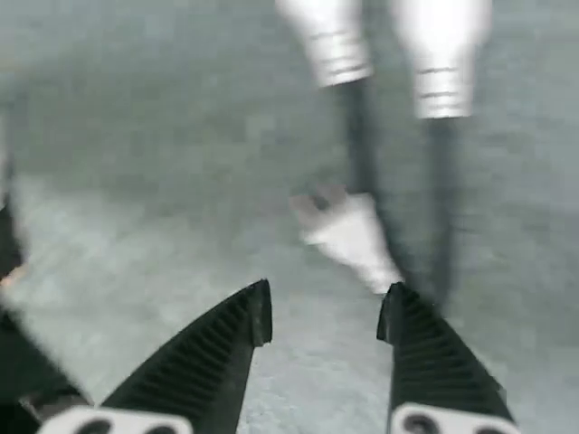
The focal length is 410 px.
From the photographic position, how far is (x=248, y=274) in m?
0.182

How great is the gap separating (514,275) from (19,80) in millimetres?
208

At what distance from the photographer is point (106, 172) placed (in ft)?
0.554

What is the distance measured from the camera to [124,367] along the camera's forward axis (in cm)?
21.5

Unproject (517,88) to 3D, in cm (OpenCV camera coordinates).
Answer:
(7.3, -4.3, 13.7)

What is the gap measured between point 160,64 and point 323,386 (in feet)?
0.525

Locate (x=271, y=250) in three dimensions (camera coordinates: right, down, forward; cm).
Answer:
(-1.1, 1.4, 17.5)

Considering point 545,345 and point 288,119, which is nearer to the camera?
point 288,119

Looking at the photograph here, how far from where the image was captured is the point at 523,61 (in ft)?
0.437

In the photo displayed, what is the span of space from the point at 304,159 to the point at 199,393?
9.5cm

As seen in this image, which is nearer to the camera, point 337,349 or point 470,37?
point 470,37

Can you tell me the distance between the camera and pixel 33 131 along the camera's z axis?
16.6 cm

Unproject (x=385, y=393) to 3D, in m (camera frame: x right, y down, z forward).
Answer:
(0.042, 0.085, 0.196)

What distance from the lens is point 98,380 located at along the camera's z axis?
0.222 meters

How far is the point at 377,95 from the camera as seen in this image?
143 mm

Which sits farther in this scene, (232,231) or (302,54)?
(232,231)

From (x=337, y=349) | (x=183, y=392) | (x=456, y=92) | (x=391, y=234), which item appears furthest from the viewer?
(x=337, y=349)

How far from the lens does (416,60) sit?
137 millimetres

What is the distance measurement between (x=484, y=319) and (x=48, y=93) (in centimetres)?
19.8

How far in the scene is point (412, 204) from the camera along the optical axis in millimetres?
157

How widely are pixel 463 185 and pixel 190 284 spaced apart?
0.124 meters

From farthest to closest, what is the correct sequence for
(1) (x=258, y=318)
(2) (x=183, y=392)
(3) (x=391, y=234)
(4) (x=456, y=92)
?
1. (3) (x=391, y=234)
2. (4) (x=456, y=92)
3. (1) (x=258, y=318)
4. (2) (x=183, y=392)
